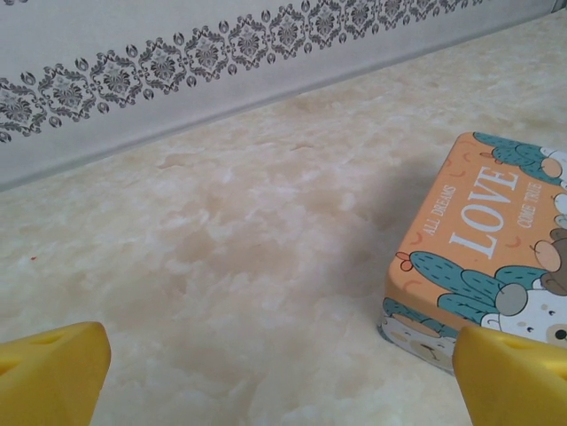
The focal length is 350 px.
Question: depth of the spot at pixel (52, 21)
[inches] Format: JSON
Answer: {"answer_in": 14.7}

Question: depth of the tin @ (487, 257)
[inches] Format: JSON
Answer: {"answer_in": 8.0}

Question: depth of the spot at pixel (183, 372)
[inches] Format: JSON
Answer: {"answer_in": 9.8}

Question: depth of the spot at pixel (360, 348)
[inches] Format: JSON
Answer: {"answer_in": 9.7}

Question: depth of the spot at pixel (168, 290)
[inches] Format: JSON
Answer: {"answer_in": 11.7}

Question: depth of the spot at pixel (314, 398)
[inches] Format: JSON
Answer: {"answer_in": 9.0}

